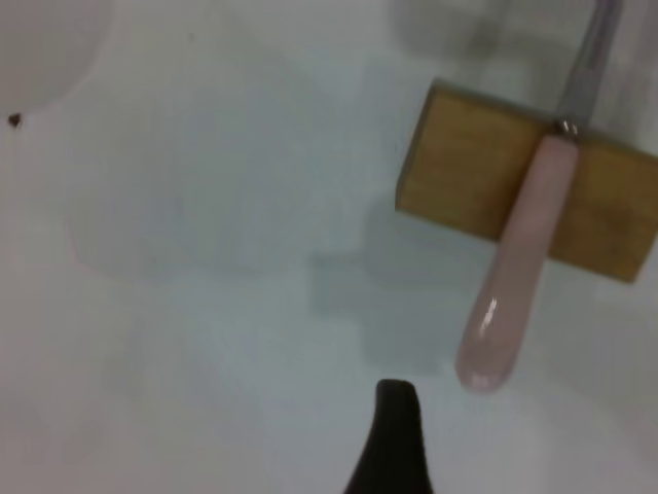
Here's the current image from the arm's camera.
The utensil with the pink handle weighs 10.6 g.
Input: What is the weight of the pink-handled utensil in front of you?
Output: 10.6 g
Input: What distance is there between the surface at (286, 470) and the point located at (519, 263)?
Output: 12 cm
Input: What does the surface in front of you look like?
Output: It is a smooth, whitish surface with some soft shadows on it.
Input: What's the range from the camera to the surface at (447, 241)?
Output: 19 cm
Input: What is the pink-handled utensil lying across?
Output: A brown wooden block
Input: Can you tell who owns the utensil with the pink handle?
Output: No, the photo can't show that
Input: How far back from the lens is the point located at (519, 263)?
Output: 15 cm
